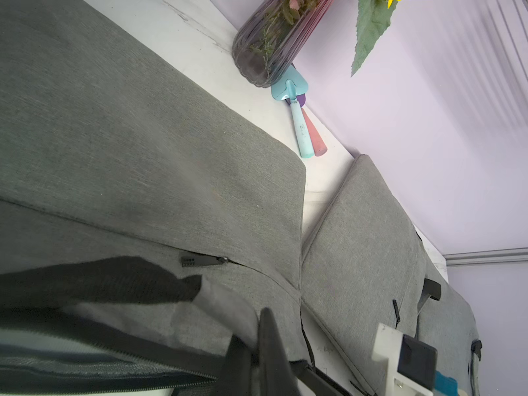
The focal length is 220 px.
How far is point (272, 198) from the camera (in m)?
0.32
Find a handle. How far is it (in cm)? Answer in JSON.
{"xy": [306, 150], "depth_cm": 42.7}
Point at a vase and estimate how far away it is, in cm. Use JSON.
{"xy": [271, 37], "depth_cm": 36.7}
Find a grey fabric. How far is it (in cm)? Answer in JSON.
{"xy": [366, 256], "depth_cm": 39.6}
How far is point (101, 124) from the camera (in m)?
0.21
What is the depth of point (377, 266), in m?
0.41
